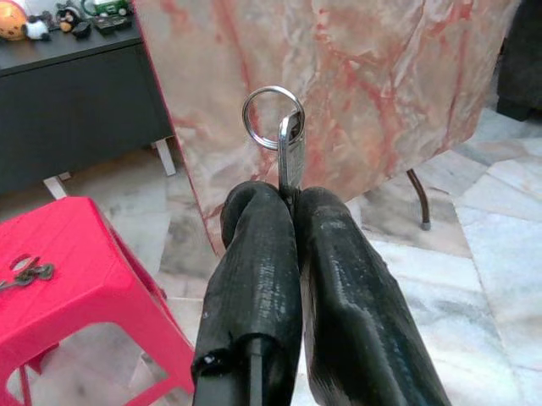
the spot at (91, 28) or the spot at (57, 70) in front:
the spot at (57, 70)
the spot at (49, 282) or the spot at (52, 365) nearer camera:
the spot at (49, 282)
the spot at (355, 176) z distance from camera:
33 inches
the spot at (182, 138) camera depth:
22 inches
